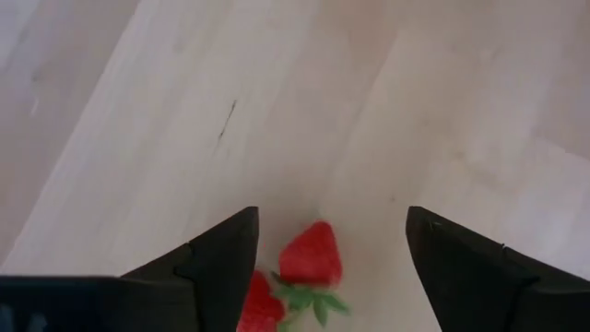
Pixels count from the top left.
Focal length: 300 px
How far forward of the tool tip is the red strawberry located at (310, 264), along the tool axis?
0.016 meters more.
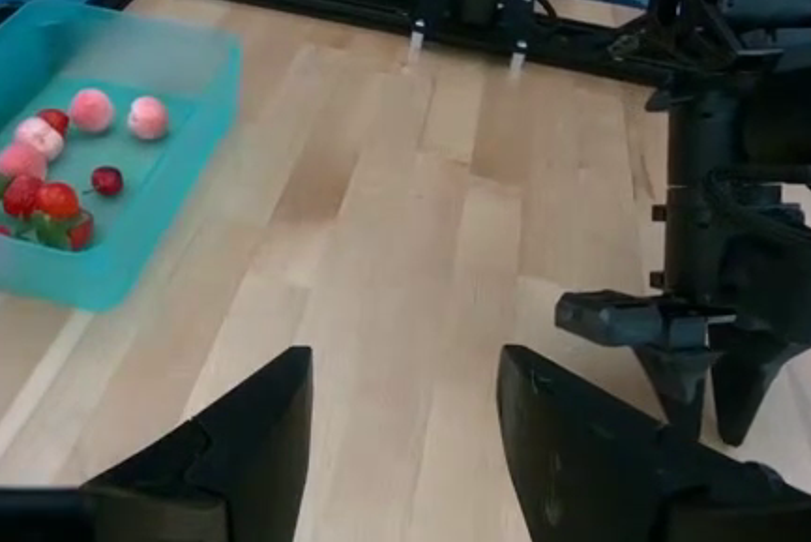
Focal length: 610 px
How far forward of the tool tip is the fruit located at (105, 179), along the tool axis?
0.346 meters more.
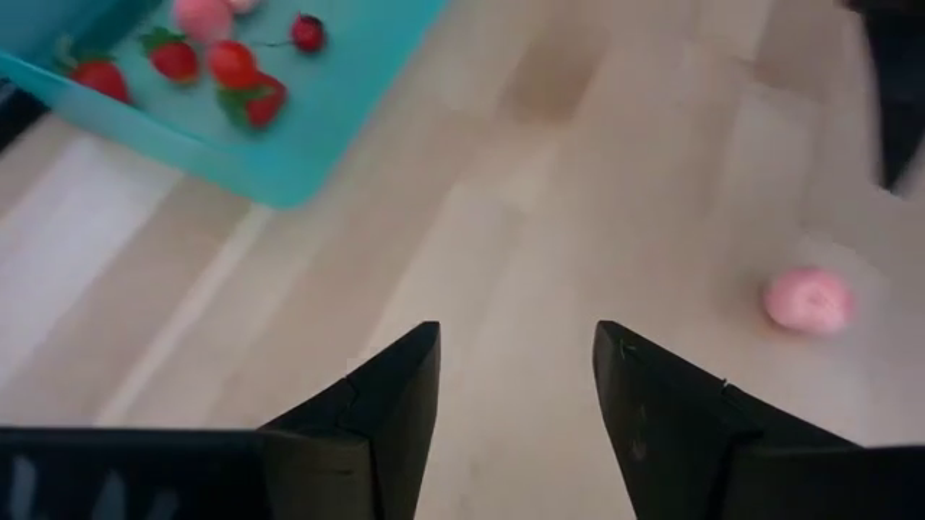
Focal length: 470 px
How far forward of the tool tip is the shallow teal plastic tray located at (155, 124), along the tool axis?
0.114 meters more.
